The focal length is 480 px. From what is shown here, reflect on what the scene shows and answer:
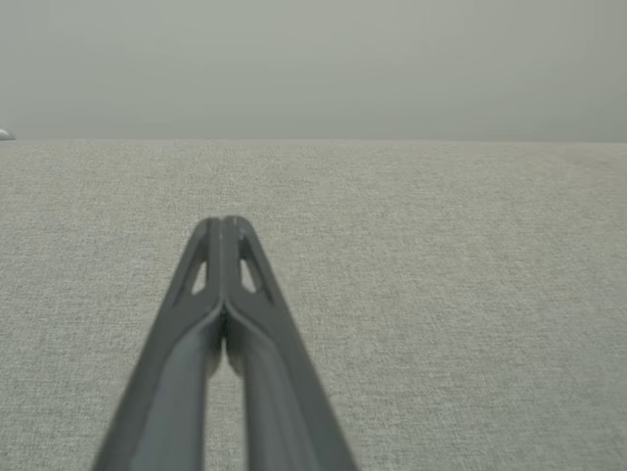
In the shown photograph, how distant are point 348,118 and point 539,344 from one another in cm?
48.1

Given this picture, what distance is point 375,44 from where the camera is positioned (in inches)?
25.39

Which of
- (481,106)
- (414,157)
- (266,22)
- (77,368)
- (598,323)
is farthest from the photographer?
(481,106)

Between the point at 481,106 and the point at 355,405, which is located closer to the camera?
the point at 355,405

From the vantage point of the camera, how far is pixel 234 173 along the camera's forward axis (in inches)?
15.46

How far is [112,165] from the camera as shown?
1.266ft

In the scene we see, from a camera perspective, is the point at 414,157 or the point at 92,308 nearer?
the point at 92,308

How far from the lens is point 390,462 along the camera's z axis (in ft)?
0.75

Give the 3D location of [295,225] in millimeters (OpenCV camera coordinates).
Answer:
(-13, -8, 343)

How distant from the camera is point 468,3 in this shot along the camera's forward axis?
24.71 inches

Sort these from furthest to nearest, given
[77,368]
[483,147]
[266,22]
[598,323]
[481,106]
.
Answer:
[481,106]
[266,22]
[483,147]
[598,323]
[77,368]

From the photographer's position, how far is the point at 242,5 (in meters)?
0.58

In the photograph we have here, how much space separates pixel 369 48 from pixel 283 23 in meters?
0.12

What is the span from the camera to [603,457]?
25.0 centimetres

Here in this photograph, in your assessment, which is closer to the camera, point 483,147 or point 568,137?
point 483,147

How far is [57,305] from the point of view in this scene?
0.849 feet

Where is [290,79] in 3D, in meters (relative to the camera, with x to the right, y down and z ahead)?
(-0.031, -0.216, 0.658)

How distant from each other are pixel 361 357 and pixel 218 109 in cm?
50.0

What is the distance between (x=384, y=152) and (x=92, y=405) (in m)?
0.34

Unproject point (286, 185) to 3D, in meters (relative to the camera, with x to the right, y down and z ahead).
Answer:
(-0.022, -0.040, 0.385)

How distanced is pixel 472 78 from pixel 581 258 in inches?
16.30

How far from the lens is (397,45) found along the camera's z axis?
650 mm

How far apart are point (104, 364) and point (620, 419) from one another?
25.4 centimetres
